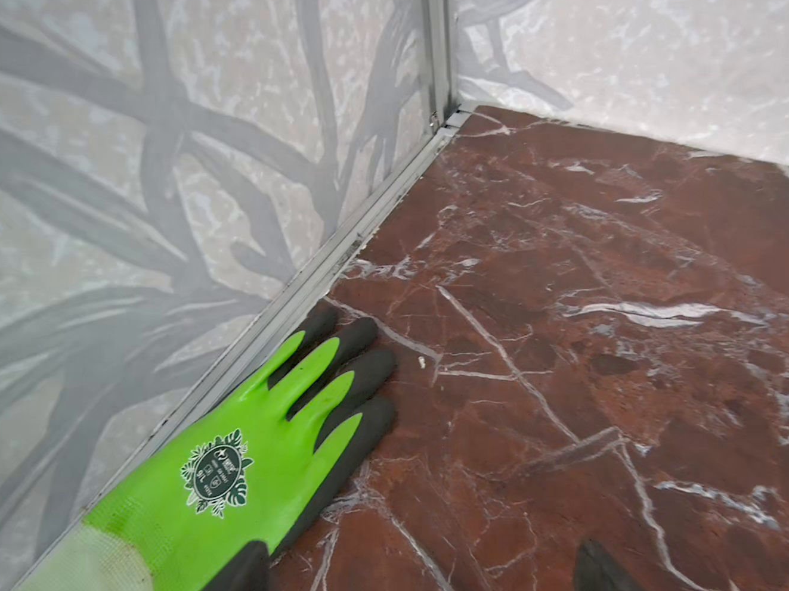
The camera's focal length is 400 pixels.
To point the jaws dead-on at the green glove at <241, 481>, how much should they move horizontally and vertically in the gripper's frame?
left: 9.8 centimeters, down: 7.7 centimeters
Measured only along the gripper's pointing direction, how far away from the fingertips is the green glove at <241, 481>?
10.0 centimeters
